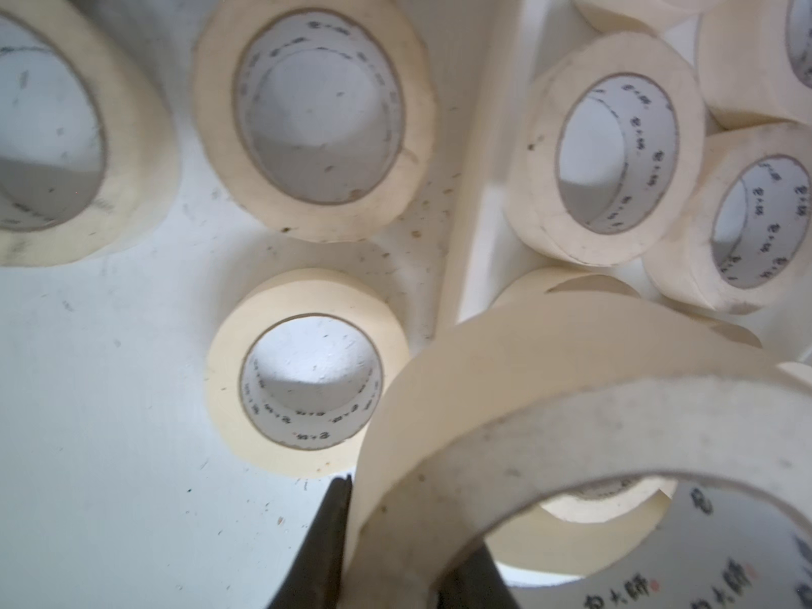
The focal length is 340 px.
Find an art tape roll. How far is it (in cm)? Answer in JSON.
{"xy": [317, 104], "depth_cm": 19.3}
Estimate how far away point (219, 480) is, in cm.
23.5
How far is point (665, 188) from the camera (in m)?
0.204
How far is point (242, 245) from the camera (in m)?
0.203
